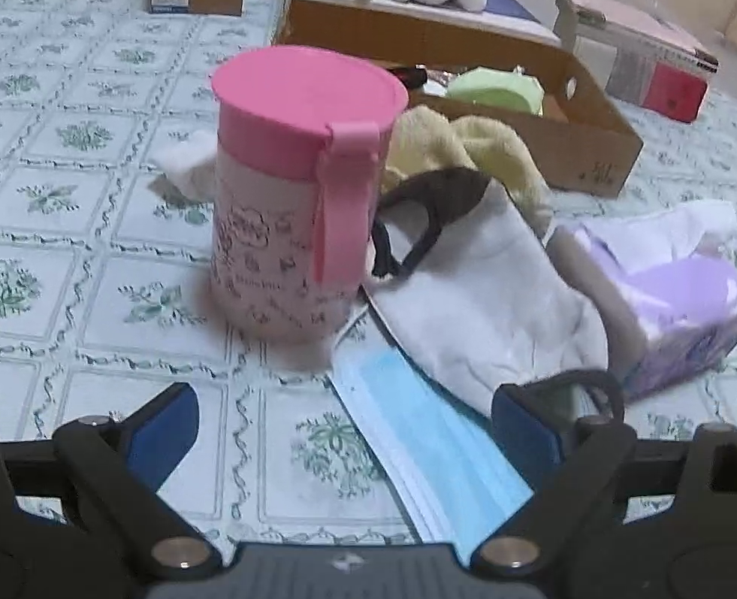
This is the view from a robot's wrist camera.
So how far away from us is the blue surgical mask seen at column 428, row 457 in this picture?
27.1 cm
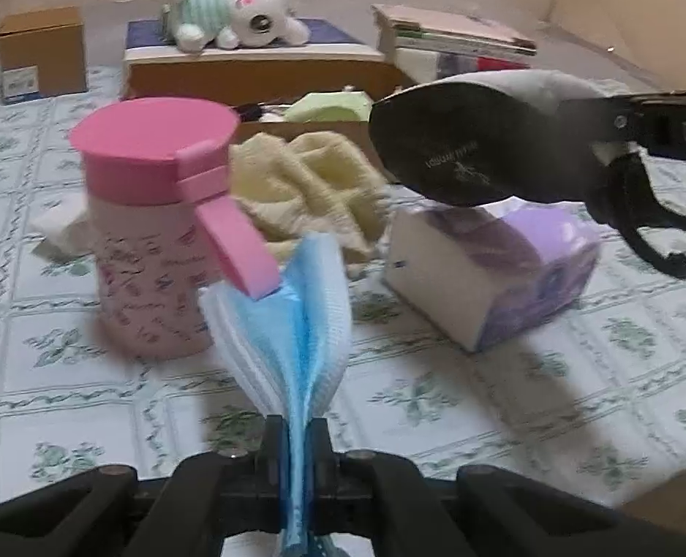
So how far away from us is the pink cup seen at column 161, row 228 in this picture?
26.5 cm
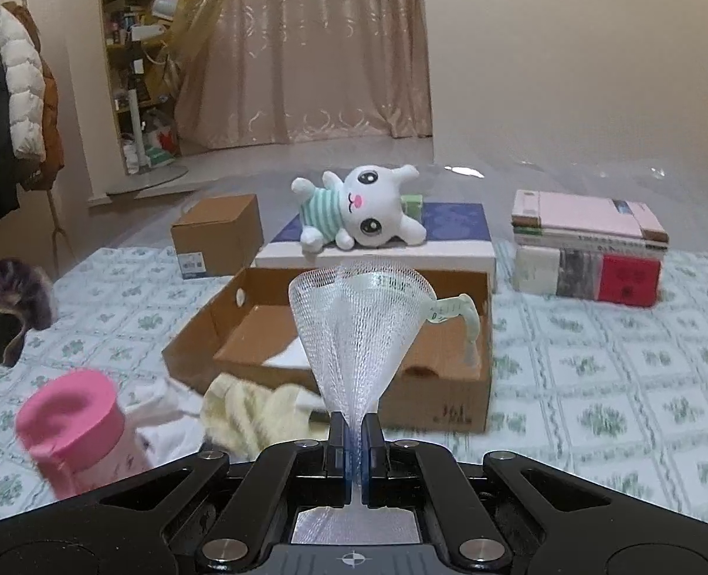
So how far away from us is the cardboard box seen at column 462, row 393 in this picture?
36.0 cm
